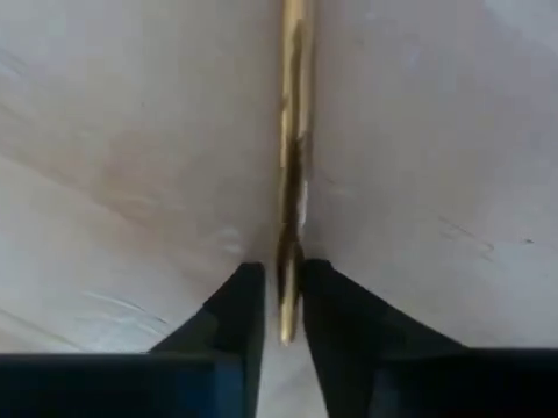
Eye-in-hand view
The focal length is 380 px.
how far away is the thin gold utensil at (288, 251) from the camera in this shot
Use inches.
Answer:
3.9 inches
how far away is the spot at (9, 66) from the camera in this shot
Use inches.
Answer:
3.2 inches
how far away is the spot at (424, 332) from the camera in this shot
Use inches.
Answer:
2.6 inches
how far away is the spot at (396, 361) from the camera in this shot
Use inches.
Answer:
2.2 inches
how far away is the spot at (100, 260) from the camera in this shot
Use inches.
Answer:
3.9 inches
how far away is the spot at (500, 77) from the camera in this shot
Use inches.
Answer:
3.4 inches
